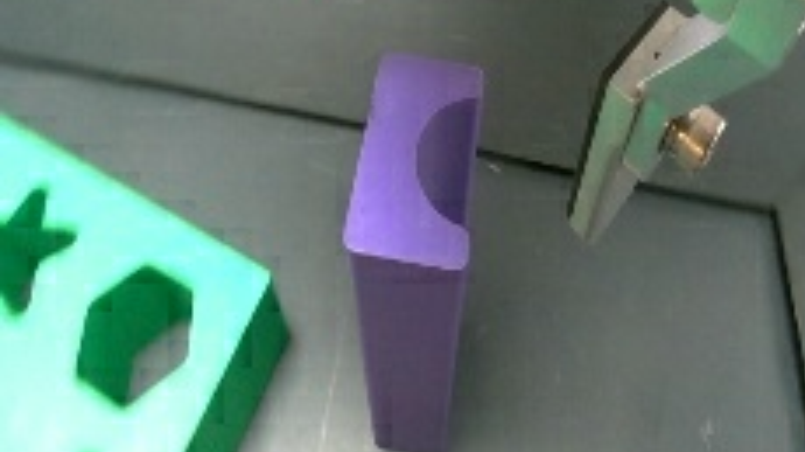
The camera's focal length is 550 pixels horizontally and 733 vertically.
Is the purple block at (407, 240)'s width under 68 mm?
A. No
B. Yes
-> B.
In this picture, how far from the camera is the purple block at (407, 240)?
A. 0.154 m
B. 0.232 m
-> A.
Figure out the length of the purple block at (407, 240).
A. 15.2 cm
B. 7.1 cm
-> A.
